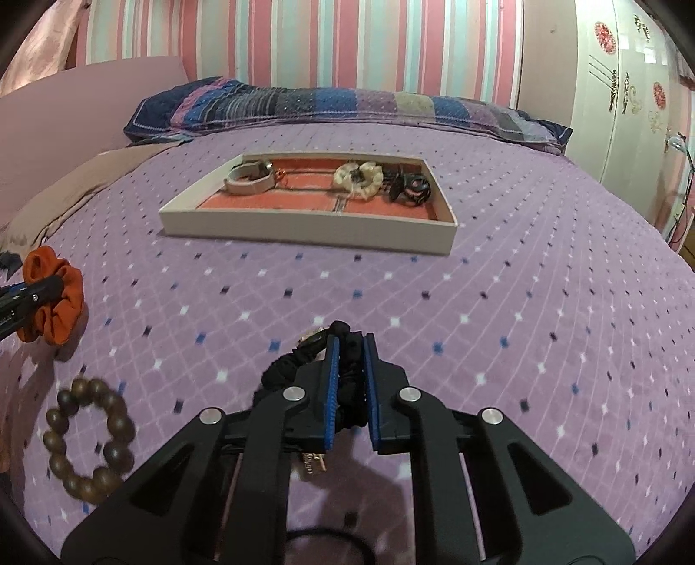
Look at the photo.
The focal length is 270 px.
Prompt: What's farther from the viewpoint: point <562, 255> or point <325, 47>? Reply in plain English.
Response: It's point <325, 47>.

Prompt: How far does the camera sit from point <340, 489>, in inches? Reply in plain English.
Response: Roughly 4.0 in.

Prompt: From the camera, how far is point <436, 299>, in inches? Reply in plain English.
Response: 8.1 in.

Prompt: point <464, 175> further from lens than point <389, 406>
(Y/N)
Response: Y.

